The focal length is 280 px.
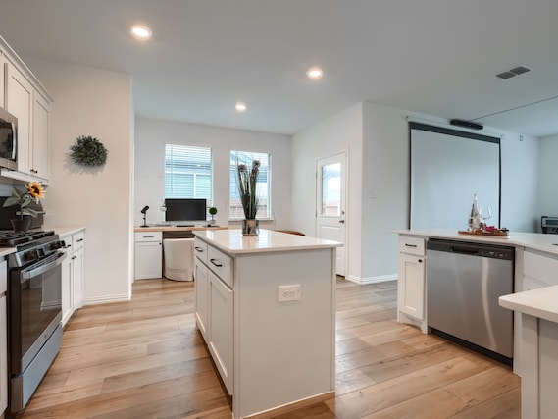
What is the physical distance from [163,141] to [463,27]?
14.7 feet

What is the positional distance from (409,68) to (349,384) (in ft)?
10.7

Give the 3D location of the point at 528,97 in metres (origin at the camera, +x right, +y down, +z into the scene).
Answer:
(3.58, -1.61, 4.17)

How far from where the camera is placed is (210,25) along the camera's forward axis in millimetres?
2382

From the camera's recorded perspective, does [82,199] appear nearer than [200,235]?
No

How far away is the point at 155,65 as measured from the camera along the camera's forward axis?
3015 millimetres

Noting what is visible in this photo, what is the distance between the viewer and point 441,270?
96.7 inches

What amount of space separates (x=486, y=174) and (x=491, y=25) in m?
3.90

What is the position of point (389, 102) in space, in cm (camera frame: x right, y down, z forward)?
(167, -162, 428)

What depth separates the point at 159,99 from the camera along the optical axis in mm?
3985

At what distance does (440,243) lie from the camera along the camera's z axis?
2.47 meters

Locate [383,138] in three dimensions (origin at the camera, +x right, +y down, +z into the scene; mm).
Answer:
(1632, -1107, 4424)

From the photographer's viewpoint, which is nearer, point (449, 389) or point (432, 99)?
point (449, 389)

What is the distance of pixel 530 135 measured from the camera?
6.40m

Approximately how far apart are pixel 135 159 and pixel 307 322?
439 centimetres

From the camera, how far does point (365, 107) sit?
14.0ft

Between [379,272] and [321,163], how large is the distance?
213 cm

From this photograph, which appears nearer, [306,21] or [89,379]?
[89,379]

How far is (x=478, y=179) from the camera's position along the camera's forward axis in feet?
17.9

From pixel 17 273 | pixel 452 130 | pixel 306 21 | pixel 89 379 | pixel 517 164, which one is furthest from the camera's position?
pixel 517 164

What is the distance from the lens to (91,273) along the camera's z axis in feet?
9.96

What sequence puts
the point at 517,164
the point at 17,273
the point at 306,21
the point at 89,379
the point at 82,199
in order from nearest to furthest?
the point at 17,273
the point at 89,379
the point at 306,21
the point at 82,199
the point at 517,164

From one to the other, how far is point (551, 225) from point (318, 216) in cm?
518
